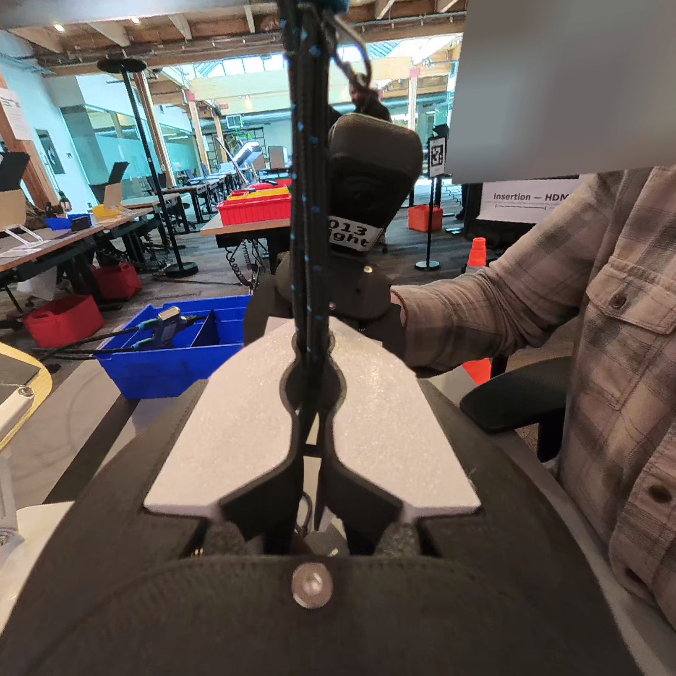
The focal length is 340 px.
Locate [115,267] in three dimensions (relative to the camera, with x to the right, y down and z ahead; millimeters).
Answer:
(-2202, -684, 3208)

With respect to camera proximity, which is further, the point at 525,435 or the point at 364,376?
the point at 525,435

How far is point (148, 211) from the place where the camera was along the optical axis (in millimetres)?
3682

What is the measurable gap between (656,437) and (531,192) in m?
0.556

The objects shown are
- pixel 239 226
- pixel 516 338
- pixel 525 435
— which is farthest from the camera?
pixel 239 226

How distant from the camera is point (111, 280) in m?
3.116

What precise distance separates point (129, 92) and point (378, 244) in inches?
110.94

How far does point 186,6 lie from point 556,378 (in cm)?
467.5

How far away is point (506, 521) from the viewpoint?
6.2cm

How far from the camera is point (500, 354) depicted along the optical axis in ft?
1.450

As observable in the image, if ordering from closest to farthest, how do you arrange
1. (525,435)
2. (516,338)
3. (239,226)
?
1. (516,338)
2. (525,435)
3. (239,226)

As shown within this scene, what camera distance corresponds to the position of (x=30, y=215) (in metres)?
2.889

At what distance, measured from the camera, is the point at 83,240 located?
8.308 feet

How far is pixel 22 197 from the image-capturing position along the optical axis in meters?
2.142

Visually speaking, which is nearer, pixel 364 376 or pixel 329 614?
pixel 329 614

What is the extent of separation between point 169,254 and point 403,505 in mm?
5239

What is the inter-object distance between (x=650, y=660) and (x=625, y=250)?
31.7cm

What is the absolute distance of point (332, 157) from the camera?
0.148 meters

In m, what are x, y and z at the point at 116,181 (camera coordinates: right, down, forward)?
(-2.153, -1.508, 3.185)

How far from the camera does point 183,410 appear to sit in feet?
0.265

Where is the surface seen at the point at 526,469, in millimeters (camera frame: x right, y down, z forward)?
(223, 157, 413)

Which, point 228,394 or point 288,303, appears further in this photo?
point 288,303

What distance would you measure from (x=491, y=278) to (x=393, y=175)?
1.017ft
